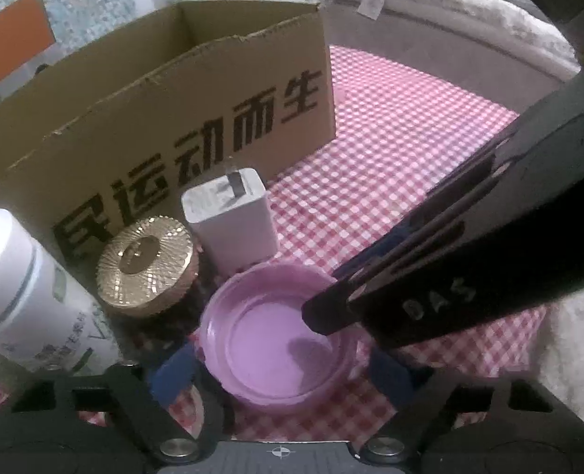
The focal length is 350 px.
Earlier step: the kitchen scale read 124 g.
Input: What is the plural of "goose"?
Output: Geese
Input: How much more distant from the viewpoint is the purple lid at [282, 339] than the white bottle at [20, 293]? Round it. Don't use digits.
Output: Six centimetres
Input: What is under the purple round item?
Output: A red and white checked cloth
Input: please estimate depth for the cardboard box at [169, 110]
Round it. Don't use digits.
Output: Sixteen centimetres
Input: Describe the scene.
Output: A black gripper reaches over a round purple lid on a red and white checked cloth. Beside it are a gold-lidded item, a small white block-like object and a white bottle. Behind them stands an open cardboard box with large dark Chinese characters on its side.
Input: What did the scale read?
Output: The scale read 124 g.
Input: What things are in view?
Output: Cardboard box, white bottle, gold lid, white block-like item, purple lid, checked cloth, black gripper
